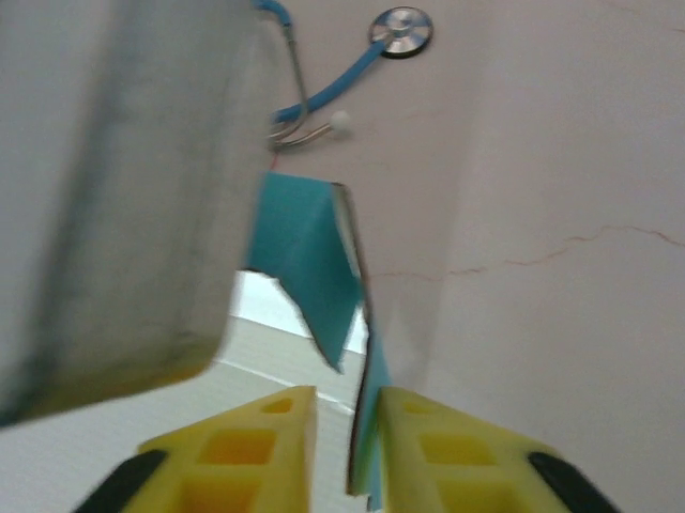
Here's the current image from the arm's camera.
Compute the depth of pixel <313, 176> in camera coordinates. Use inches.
I'd estimate 10.2 inches.

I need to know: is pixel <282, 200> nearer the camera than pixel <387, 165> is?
yep

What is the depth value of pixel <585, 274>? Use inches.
Maybe 8.2 inches.

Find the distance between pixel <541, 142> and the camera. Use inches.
9.9 inches.

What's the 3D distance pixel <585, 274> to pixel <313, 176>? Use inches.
The distance is about 6.3 inches.

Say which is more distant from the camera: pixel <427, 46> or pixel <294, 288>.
Pixel <427, 46> is further.

